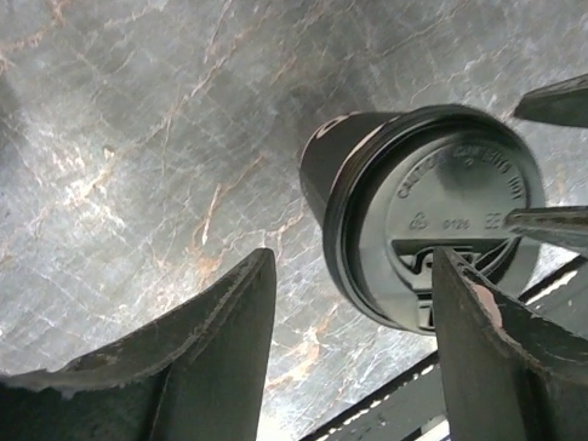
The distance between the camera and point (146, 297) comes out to 29.5 centimetres.
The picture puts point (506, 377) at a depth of 7.0 centimetres.
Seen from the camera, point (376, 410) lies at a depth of 35.1 centimetres.
